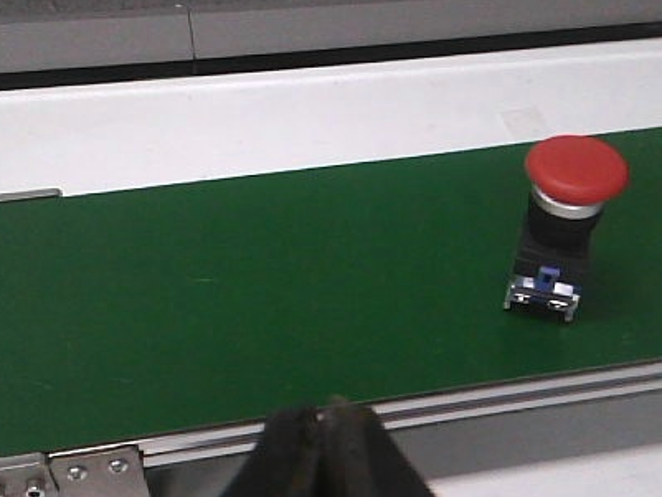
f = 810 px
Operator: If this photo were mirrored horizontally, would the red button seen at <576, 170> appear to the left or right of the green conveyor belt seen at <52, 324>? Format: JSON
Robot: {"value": "left"}
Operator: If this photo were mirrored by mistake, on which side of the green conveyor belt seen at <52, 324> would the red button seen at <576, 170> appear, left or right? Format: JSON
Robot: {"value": "left"}
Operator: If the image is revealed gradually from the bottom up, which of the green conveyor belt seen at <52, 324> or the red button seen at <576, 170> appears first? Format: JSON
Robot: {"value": "the green conveyor belt"}
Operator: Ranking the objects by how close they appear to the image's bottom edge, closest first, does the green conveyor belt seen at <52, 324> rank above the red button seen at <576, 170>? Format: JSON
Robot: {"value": "yes"}
